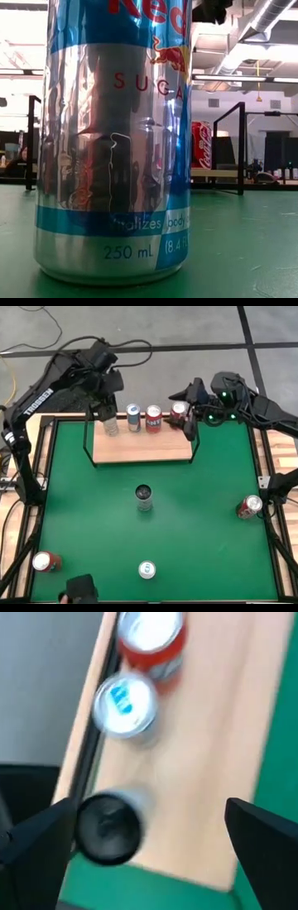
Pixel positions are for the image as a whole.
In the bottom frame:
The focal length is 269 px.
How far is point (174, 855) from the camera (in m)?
0.322
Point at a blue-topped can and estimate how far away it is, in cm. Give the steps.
Position in the image: (123, 704)
Edge pixels: (119, 739), (131, 671)
Apparent size = √((131 - 119)² + (739 - 671)²) = 69 px
Real size ≈ 5.4 cm
Depth = focal length · real size / apparent size = 269 · 5.4 / 69 = 21.1 cm
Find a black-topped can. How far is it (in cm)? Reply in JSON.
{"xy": [106, 829], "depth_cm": 18.2}
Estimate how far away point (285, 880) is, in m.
0.072
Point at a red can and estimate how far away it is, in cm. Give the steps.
Position in the image: (150, 642)
Edge pixels: (119, 647), (183, 647)
Apparent size = 183 - 119 = 64 px
Real size ≈ 5.7 cm
Depth = focal length · real size / apparent size = 269 · 5.7 / 64 = 24.0 cm
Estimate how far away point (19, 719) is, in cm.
133.0
